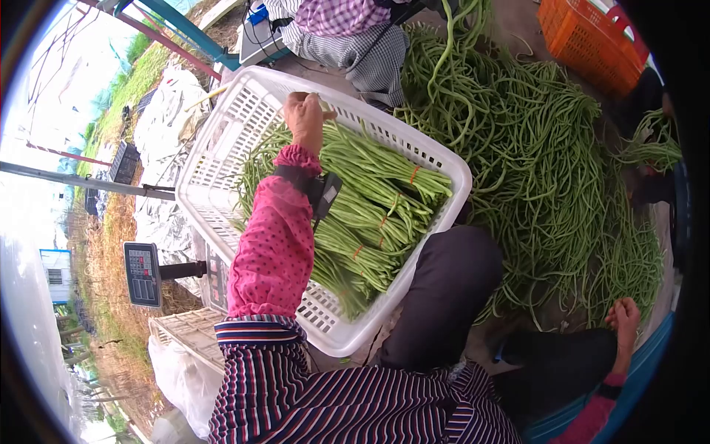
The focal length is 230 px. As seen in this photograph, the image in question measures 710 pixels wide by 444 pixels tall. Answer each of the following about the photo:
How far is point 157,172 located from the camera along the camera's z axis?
1492 millimetres

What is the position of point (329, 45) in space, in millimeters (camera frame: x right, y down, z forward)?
(-27, -376, 398)

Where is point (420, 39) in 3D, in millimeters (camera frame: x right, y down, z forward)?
(247, -553, 519)

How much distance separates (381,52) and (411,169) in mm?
235

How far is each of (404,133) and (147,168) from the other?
2.241 metres

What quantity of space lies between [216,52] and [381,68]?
0.942 m

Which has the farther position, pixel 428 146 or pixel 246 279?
pixel 428 146

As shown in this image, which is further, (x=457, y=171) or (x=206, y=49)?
(x=206, y=49)

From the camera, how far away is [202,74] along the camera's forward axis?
66.33 inches

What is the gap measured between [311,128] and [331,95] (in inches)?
5.71

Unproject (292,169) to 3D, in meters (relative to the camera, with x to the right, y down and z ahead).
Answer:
(-0.069, -0.066, 0.309)

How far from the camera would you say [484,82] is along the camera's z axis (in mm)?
535

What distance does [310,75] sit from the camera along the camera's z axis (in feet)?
2.545

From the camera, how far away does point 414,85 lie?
1.910 feet

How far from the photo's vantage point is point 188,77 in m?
1.671

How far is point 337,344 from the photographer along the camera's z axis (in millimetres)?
389

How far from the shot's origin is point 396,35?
30.9 cm

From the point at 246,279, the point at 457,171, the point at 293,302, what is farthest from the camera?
the point at 457,171

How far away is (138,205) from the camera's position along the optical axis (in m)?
1.439

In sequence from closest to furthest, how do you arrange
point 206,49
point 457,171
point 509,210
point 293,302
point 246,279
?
point 246,279 < point 293,302 < point 457,171 < point 509,210 < point 206,49

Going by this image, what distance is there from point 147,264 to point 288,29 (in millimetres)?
873

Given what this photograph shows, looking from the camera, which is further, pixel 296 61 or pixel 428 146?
pixel 296 61

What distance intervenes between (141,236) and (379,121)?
213.5 cm
